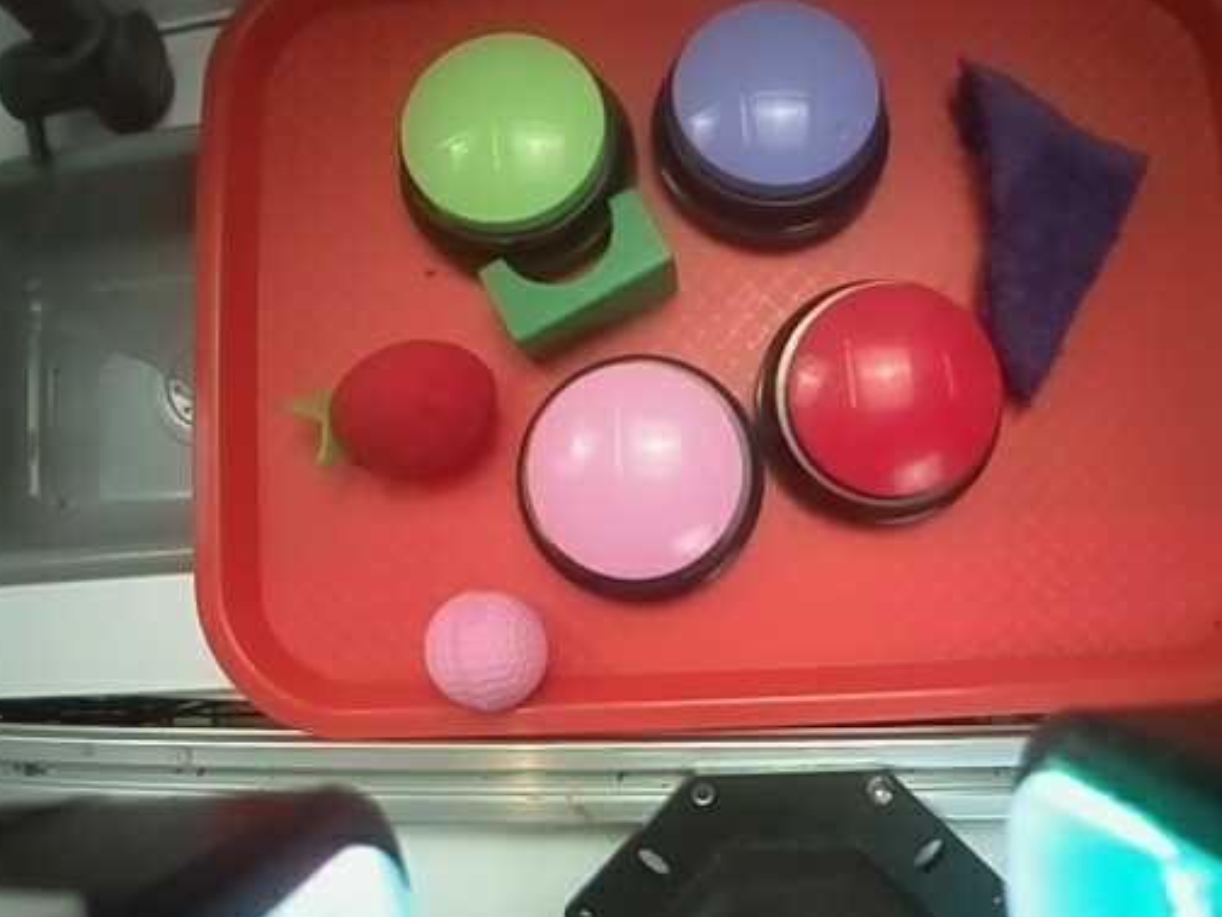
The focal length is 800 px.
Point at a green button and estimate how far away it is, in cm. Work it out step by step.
Location: (503, 117)
Edges: (412, 180), (598, 87)
Apparent span = √((598 - 412)² + (180 - 87)²) = 208 px
True span ≈ 7.5 cm
Depth = focal length × true span / apparent span = 800 × 7.5 / 208 = 28.8 cm
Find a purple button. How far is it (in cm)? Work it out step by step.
Location: (777, 100)
Edges: (672, 98), (878, 98)
Apparent span = 878 - 672 = 206 px
True span ≈ 7.4 cm
Depth = focal length × true span / apparent span = 800 × 7.4 / 206 = 28.7 cm
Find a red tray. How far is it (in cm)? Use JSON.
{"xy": [1128, 556], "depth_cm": 30.6}
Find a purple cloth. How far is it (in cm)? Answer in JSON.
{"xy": [1058, 180], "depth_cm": 29.1}
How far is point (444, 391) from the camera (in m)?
0.28
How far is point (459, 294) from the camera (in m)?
0.31
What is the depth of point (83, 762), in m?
0.31
